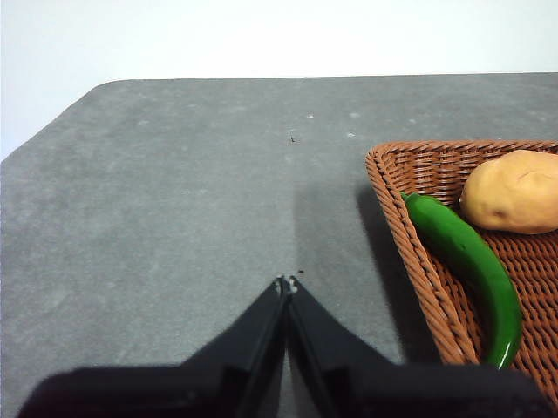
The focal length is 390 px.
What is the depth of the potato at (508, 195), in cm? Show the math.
Actual size: about 6.2 cm
Edges: (508, 152), (508, 231)
Size in the image = 231 - 152 = 79 px
Distance from the camera = focal length * actual size / size in the image = 390 * 6.2 / 79 = 30.6 cm
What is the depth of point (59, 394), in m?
0.05
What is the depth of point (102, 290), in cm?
28.9
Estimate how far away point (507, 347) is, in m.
0.22
